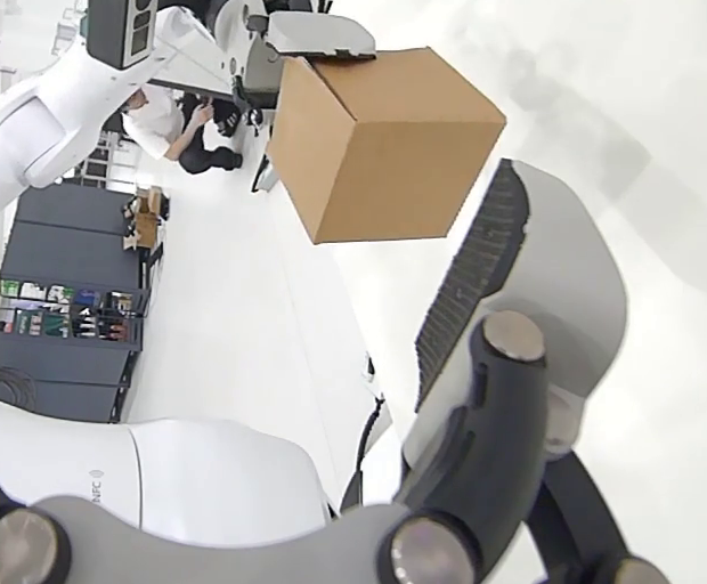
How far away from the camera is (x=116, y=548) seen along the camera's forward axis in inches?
2.42

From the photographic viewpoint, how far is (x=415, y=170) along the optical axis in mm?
279

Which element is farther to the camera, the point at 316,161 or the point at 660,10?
the point at 660,10

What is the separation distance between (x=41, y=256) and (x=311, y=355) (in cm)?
384.6

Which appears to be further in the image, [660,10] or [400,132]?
[660,10]

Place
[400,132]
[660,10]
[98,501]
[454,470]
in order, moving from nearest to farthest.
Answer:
[454,470] < [400,132] < [660,10] < [98,501]

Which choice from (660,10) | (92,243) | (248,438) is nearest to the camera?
(660,10)

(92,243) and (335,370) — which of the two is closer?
(335,370)

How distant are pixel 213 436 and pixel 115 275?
17.367 feet

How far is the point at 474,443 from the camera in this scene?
0.242 ft

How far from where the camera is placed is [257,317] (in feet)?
9.703

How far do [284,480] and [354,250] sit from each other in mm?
240

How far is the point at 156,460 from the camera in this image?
1.672ft

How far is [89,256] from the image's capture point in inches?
200.69

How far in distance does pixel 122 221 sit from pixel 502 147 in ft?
17.477

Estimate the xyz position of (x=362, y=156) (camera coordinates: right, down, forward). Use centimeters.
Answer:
(0.2, -6.2, 25.8)

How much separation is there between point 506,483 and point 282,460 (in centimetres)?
54.3

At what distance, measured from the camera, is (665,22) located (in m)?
0.323

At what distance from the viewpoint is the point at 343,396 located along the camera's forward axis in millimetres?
2107

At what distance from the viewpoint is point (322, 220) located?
284mm

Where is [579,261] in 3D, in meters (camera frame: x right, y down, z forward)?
(0.033, -0.004, 0.089)

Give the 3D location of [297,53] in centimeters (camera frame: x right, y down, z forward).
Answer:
(-3.0, -12.2, 27.0)

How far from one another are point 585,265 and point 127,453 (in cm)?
50.8
